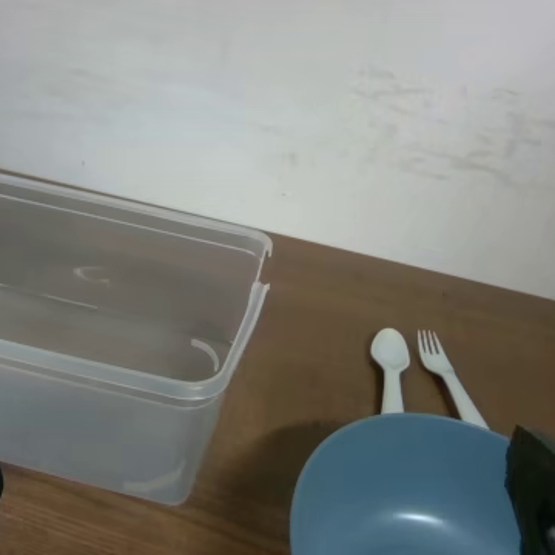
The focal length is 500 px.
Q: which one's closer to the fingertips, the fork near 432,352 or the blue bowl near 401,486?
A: the blue bowl
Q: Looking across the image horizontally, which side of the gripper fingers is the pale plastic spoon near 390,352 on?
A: right
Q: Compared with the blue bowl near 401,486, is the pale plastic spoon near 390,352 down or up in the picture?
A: up
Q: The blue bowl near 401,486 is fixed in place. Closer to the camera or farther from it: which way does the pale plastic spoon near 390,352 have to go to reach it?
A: closer
